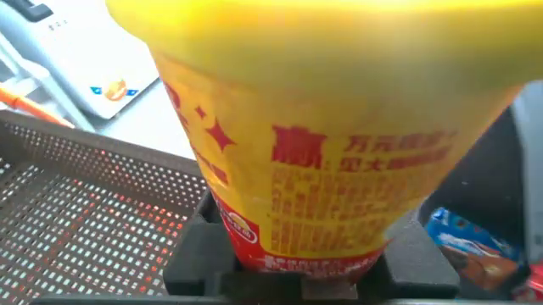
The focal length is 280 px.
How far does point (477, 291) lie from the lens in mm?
506

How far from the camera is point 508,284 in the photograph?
485 mm

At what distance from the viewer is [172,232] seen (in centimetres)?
33.5

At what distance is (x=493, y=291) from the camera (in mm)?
496

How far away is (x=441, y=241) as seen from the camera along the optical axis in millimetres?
529
